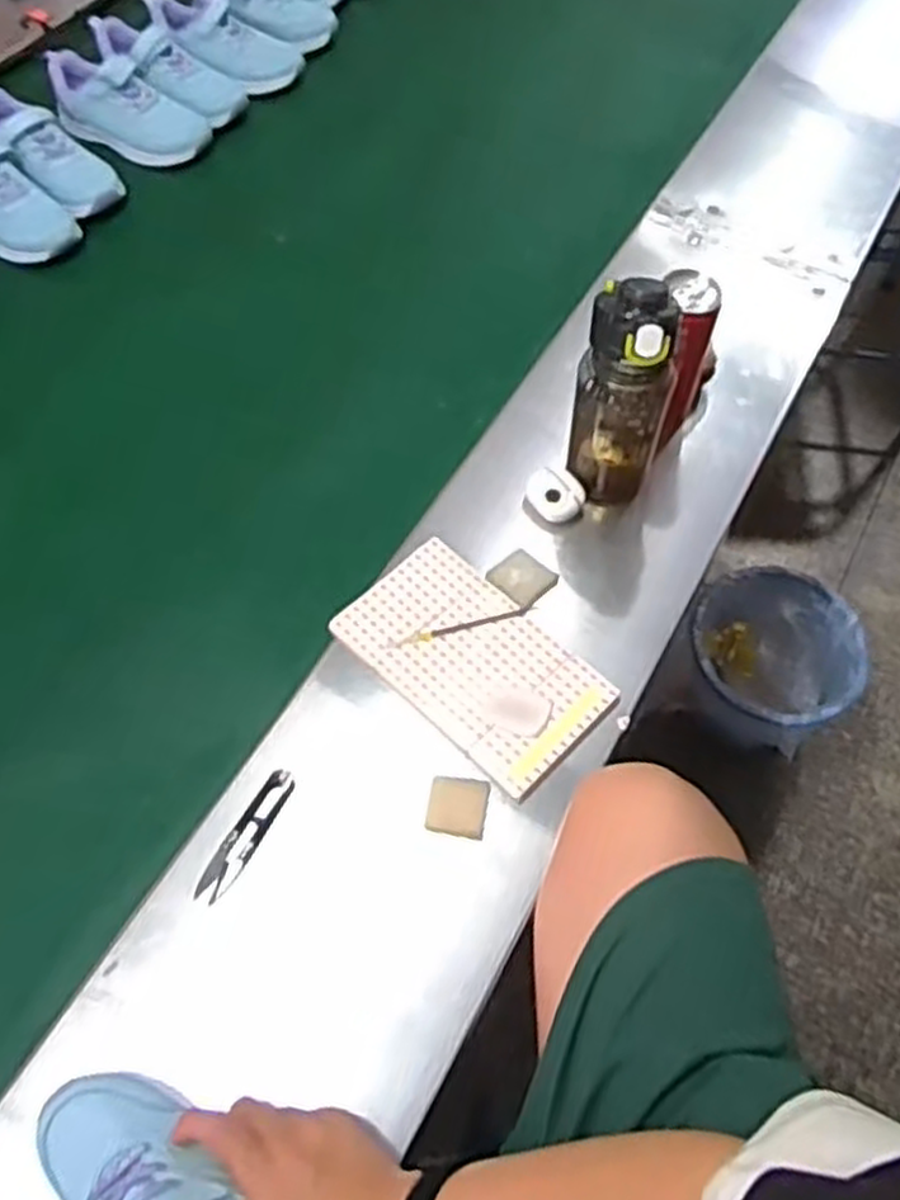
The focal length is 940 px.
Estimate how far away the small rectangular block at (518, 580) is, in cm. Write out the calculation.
Edges: (501, 560), (543, 596)
Real span parallel to the image plane ≈ 4.7 cm
Span in pixels = √((543 − 501)² + (596 − 560)²) = 55 px
Distance = focal length × real span / span in pixels = 940 × 4.7 / 55 = 80.3 cm
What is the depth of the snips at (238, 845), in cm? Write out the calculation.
Edges: (288, 770), (203, 901)
Real span parallel to the image plane ≈ 11.2 cm
Span in pixels = √((288 − 203)² + (901 − 770)²) = 156 px
Distance = focal length × real span / span in pixels = 940 × 11.2 / 156 = 67.5 cm
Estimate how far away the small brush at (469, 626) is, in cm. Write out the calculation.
Edges: (391, 644), (527, 612)
Real span parallel to the image plane ≈ 11.4 cm
Span in pixels = √((527 − 391)² + (644 − 612)²) = 140 px
Distance = focal length × real span / span in pixels = 940 × 11.4 / 140 = 76.5 cm
